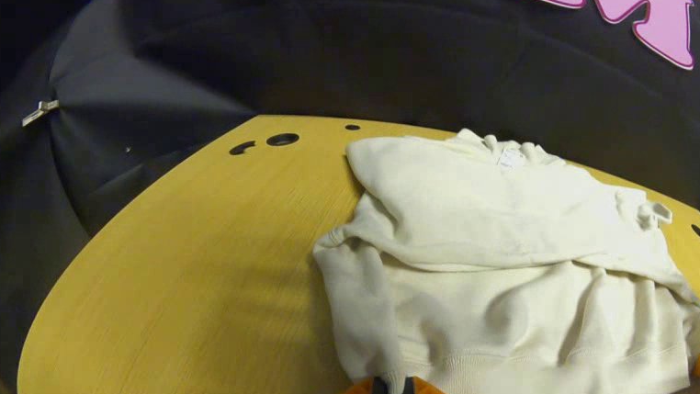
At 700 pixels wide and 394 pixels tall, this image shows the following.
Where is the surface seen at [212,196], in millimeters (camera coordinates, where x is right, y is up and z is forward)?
(-176, 9, 350)

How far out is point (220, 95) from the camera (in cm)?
52.4

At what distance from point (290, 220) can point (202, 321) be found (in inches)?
5.58

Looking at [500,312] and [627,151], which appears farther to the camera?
[627,151]

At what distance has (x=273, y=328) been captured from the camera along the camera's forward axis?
183mm

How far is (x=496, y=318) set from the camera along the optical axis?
0.543 feet

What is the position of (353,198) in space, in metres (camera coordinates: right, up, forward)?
(0.003, -0.002, 0.323)

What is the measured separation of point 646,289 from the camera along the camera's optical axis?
0.510 ft

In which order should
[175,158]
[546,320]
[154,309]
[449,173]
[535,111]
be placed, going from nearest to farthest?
1. [546,320]
2. [154,309]
3. [449,173]
4. [535,111]
5. [175,158]

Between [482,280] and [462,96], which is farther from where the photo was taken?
[462,96]

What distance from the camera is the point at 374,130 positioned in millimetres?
505

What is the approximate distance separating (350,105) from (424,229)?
351 mm

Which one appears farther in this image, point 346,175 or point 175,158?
point 175,158

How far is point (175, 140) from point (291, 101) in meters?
0.273

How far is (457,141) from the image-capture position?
1.362 feet

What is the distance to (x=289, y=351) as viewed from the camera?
0.167 m

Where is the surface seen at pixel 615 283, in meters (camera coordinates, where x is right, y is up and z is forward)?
(0.247, -0.078, 0.180)

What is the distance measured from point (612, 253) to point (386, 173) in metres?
0.261

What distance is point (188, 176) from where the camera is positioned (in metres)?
0.407

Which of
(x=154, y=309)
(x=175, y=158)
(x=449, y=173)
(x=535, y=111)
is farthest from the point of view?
(x=175, y=158)

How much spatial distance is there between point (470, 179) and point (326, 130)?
0.285 meters

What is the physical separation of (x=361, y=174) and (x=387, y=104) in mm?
227

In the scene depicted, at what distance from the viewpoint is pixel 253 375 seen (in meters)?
0.150
